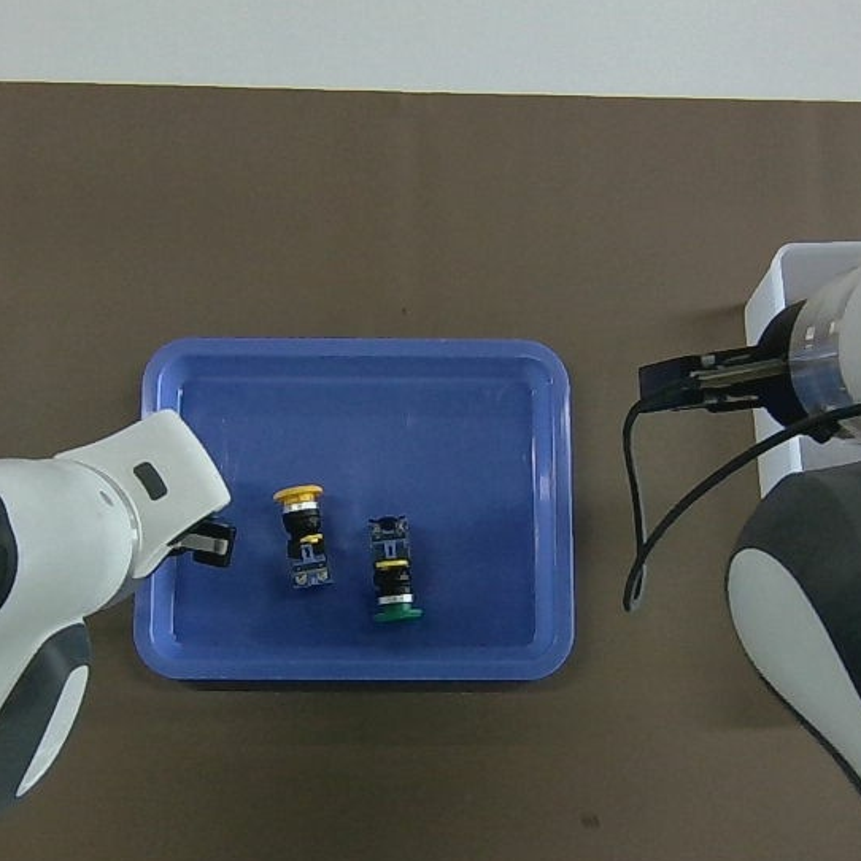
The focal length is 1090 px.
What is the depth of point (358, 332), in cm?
89.8
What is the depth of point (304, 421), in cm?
88.8
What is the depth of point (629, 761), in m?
0.855
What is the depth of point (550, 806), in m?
0.852
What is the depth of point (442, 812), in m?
0.850
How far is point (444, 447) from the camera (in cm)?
88.7
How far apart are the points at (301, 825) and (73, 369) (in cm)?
41.1
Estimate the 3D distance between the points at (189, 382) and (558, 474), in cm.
30.7
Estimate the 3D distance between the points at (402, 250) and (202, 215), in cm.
17.2
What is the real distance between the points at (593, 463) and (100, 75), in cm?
53.4
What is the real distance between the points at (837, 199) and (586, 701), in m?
0.477
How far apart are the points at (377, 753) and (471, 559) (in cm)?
17.0
